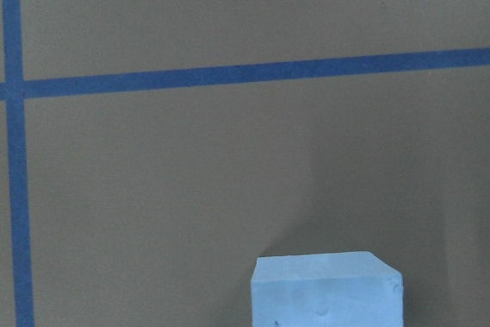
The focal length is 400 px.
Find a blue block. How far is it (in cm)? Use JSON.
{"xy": [328, 322], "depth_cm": 15.7}
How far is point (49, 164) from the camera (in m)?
0.220
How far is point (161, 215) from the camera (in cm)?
22.0
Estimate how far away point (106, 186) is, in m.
0.220
